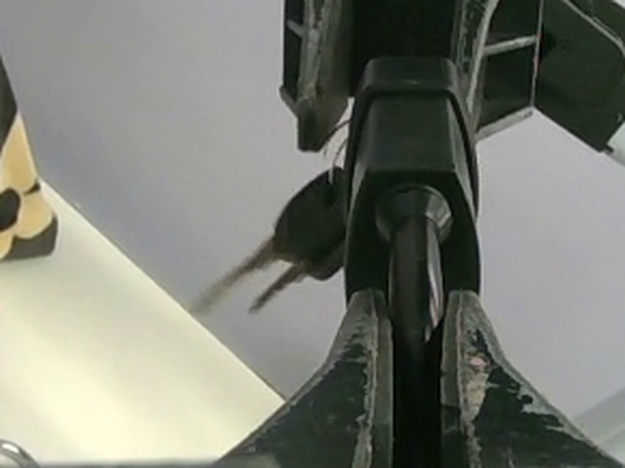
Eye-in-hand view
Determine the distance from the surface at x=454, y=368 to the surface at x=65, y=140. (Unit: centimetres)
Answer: About 77.0 cm
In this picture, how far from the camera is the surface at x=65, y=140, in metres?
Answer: About 0.826 m
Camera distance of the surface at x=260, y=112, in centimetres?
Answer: About 78.5 cm
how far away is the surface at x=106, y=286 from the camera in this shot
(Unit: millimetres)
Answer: About 714 mm
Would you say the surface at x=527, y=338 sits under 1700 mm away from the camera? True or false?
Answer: True
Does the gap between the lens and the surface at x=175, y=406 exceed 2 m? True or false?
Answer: False
